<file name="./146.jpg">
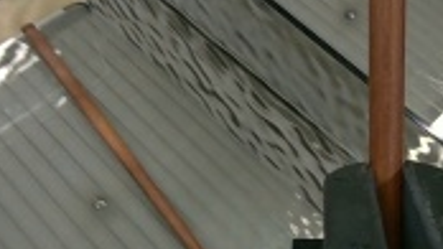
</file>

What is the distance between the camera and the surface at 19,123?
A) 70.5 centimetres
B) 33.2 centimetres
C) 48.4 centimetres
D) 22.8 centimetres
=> B
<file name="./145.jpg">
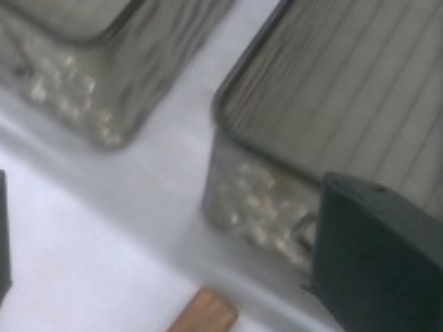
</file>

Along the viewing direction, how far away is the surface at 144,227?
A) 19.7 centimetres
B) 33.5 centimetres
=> A
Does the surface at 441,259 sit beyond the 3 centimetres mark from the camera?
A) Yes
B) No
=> A
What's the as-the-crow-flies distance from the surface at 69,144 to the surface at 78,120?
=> 1.9 centimetres
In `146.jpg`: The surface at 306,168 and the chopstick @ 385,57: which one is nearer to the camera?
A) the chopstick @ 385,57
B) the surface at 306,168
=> A
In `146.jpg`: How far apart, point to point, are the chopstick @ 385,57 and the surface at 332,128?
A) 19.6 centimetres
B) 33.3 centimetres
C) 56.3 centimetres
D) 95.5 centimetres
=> A
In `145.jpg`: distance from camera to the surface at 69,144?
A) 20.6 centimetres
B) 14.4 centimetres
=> A
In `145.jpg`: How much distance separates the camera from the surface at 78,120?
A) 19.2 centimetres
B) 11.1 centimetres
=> A
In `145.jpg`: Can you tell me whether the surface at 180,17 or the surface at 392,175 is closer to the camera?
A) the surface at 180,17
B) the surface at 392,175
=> A
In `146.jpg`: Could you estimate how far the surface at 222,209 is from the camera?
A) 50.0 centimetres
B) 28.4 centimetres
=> B
